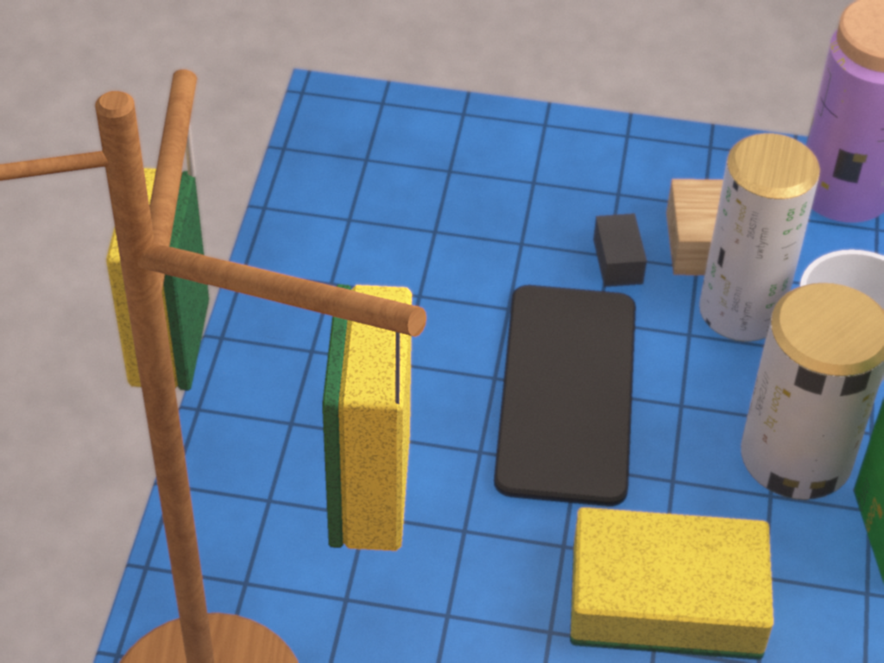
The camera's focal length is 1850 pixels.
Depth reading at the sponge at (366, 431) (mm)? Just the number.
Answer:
678
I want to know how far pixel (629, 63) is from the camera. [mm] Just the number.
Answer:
2662
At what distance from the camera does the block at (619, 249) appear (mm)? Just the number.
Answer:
1164
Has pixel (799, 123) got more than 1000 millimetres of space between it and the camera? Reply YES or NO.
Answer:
YES.
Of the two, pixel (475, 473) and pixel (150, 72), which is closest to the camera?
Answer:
pixel (475, 473)
